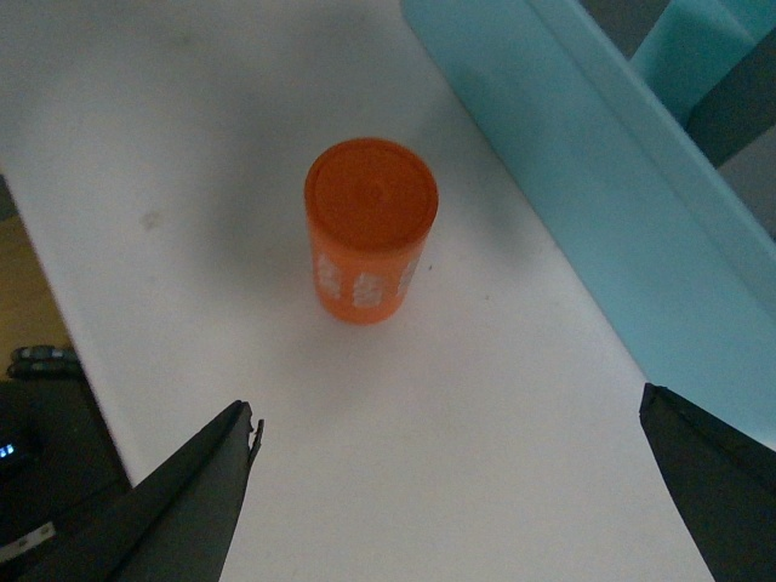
would 0.06 meters of forward travel leave the gripper short of the orange cylinder at pixel (370, 190)
Answer yes or no.
Yes

Tell me how to nudge the arm so it's aiming right at the orange cylinder at pixel (370, 190). (Unit: metres) Round it.
Left: 0.01 meters and up: 0.02 meters

